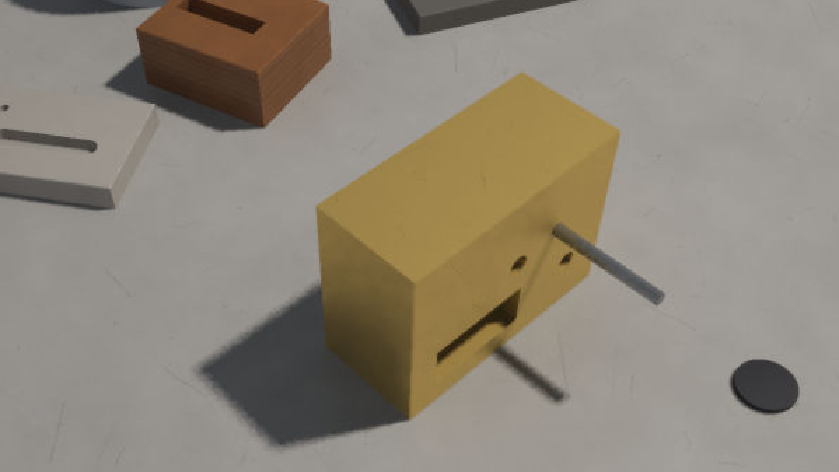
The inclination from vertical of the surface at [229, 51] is 90°.
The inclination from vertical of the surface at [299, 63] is 0°.
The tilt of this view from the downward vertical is 43°.
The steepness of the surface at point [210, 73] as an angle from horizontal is 90°.
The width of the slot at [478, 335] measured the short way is 1.8 centimeters.
